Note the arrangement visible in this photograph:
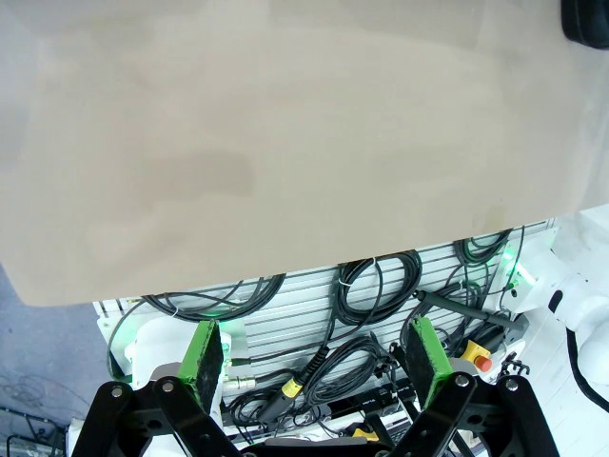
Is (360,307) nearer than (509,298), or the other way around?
(360,307)

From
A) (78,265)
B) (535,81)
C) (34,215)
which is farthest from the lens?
(535,81)

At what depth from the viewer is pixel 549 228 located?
0.74 metres

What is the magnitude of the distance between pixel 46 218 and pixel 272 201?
0.21 metres

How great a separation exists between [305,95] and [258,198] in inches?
3.93

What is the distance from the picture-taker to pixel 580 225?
700 mm

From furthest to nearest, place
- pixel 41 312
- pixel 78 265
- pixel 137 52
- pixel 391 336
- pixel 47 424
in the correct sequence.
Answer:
pixel 47 424 > pixel 41 312 > pixel 391 336 > pixel 78 265 > pixel 137 52

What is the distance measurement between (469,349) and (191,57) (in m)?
0.90

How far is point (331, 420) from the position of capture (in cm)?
74.9

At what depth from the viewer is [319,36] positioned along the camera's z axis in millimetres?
248

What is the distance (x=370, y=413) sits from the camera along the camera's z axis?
0.77 m

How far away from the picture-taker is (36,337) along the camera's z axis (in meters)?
1.29

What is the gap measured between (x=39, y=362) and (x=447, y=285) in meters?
1.95

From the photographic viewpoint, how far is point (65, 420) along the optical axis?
1.61 metres

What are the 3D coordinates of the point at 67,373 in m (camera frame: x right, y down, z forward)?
(-1.296, 0.779, 1.446)

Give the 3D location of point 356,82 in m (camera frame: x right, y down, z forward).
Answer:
(0.046, -0.129, 0.278)

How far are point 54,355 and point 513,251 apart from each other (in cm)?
200.8

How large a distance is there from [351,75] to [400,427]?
899mm

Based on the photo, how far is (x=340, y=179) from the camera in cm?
32.2

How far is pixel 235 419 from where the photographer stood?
2.274ft

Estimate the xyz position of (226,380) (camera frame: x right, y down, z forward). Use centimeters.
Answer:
(-13.0, 25.1, 53.3)

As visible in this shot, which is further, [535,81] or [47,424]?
[47,424]

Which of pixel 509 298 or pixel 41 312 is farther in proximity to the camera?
pixel 41 312
